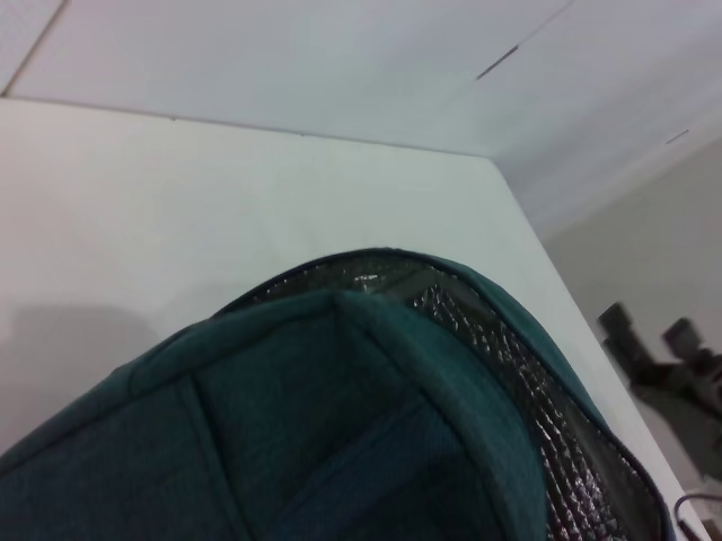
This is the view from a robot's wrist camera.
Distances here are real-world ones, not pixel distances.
Now find how far the spot at pixel (680, 98) is from the spot at pixel (387, 94). No need to be exact.

~612 millimeters

What's the depth of the spot at pixel (199, 91) in this frame? No need to be exact.

~448 millimeters

What is the distance between the camera and the spot at pixel (376, 18)? No need to be exact.

~456 millimeters

does the spot at pixel (587, 99) sit further than 1800 millimeters away from the lens

No

For this image, determine the depth of the spot at pixel (387, 94). No need to be exact.

~568 millimeters

Depth of the spot at pixel (680, 98) from the viewer? No need to be exact.

~985 millimeters

So which is further, the spot at pixel (568, 225) or the spot at pixel (16, 210)?

The spot at pixel (568, 225)

